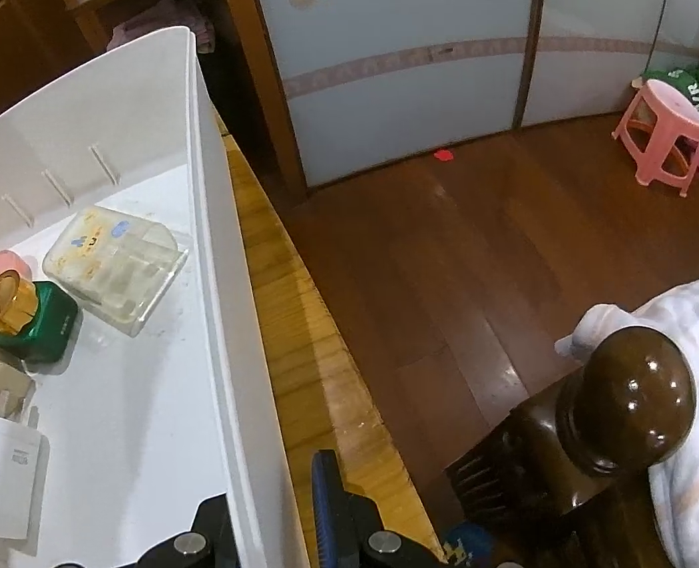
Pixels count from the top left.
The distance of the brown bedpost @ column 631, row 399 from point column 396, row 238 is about 79.4cm.
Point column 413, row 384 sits 81.2cm from the camera.
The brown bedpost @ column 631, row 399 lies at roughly 24.1cm from the camera.
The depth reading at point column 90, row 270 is 15.9cm.
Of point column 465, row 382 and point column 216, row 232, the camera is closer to point column 216, row 232.
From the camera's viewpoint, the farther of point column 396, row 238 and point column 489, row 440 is point column 396, row 238.
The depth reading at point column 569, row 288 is 92.0cm.
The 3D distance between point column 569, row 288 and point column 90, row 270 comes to 100.9cm.
